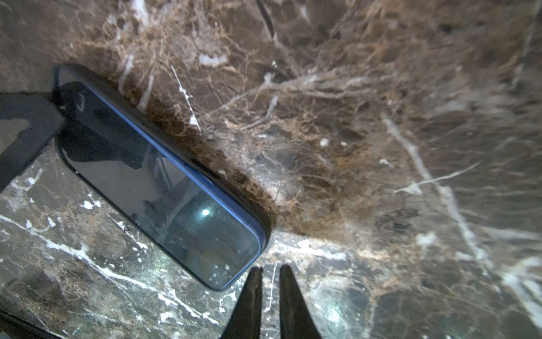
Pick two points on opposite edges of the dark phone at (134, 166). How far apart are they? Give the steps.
True size ≈ 14.8 cm
Edge pixels: (55, 102), (252, 262)
Apparent size = sqrt((252 - 55)^2 + (262 - 102)^2) = 254 px
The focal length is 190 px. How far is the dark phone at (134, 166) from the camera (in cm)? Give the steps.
Depth = focal length * true size / apparent size = 190 * 14.8 / 254 = 11.1 cm
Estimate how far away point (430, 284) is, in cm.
10.1
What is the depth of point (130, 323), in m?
0.20
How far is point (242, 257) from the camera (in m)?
0.11
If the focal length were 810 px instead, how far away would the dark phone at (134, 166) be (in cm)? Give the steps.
Depth = focal length * true size / apparent size = 810 * 14.8 / 254 = 47.2 cm
